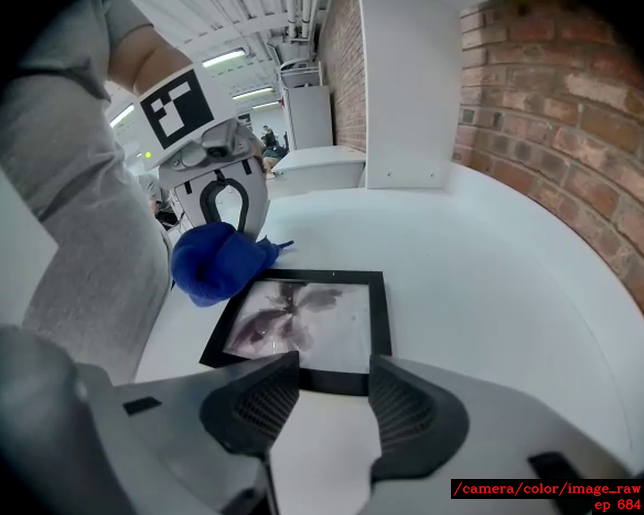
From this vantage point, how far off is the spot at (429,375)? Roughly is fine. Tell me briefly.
It's 6 cm away.
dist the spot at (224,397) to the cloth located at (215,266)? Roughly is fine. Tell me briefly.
Best guess: 11 cm.
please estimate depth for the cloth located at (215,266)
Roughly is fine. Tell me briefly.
That's 13 cm.
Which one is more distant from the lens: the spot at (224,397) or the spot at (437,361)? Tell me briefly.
The spot at (437,361).
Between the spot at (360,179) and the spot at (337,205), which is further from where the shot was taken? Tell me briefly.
The spot at (360,179) is the farther one.
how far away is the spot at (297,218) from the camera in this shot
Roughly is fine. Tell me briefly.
Maybe 30 cm.
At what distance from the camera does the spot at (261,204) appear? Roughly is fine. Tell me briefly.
Somewhere near 17 cm.
